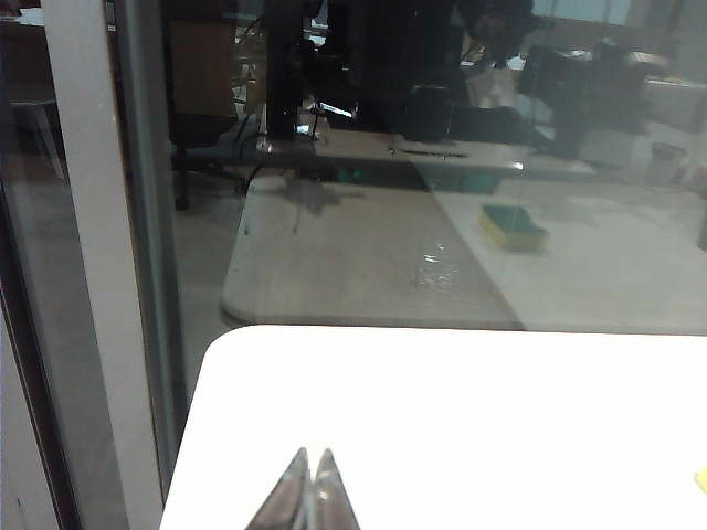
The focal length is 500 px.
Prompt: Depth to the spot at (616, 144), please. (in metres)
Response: Somewhere near 0.435 metres.

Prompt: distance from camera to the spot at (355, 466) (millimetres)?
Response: Its depth is about 341 millimetres.

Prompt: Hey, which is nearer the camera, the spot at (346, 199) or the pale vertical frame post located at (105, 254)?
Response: The pale vertical frame post located at (105, 254), it seems.

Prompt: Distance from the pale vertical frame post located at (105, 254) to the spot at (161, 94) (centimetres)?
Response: Roughly 12.3 centimetres in a straight line.

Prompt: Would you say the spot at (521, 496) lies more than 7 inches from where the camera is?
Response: Yep

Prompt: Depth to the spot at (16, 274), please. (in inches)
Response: I'd estimate 16.5 inches.

